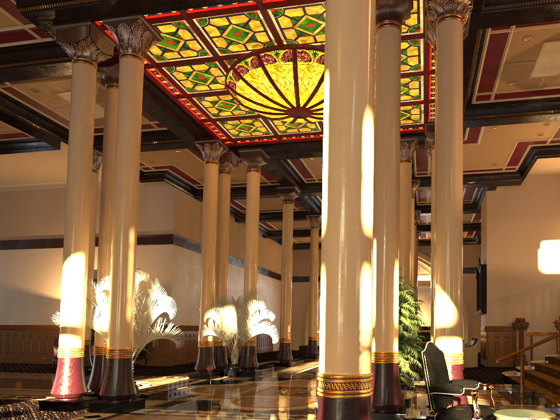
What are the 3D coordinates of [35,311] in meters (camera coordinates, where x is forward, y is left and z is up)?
(17.78, 8.42, -3.58)

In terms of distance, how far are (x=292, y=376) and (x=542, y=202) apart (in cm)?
1016

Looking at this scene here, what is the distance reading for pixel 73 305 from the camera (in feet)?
25.2

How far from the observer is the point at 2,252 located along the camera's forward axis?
61.4 feet

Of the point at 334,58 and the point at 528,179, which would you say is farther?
the point at 528,179

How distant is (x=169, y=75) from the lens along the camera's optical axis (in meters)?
10.7

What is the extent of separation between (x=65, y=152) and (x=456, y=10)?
1218cm

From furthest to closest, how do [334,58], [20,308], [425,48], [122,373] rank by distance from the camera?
[20,308] > [425,48] > [122,373] > [334,58]

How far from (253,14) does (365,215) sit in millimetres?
6247

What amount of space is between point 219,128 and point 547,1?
770cm

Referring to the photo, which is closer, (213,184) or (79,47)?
(79,47)

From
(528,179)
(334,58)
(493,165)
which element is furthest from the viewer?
(528,179)

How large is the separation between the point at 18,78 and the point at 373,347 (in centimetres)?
849

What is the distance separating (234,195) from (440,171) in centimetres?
1223

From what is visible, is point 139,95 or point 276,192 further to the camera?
point 276,192

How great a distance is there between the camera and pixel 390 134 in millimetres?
6872

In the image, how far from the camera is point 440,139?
6701mm

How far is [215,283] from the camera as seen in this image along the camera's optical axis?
13154 millimetres

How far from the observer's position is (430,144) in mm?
12251

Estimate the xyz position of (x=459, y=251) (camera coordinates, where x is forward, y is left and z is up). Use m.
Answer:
(6.28, -2.32, -0.52)

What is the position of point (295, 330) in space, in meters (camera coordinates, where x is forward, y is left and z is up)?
(28.64, -0.96, -7.01)

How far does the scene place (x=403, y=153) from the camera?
12.5m

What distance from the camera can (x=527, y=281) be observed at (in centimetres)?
1558
